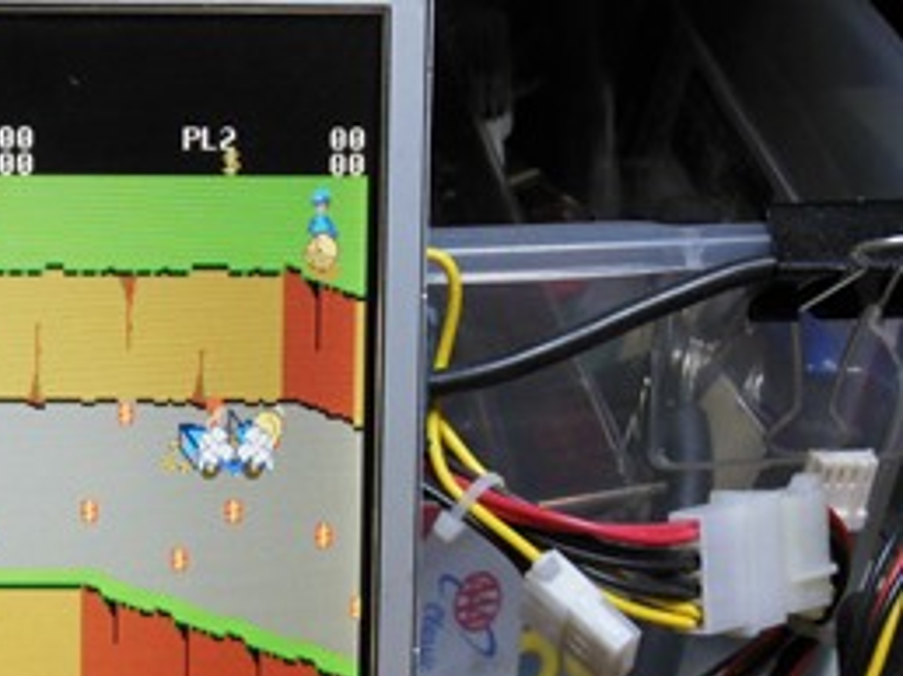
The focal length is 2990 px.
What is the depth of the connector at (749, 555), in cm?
53.1
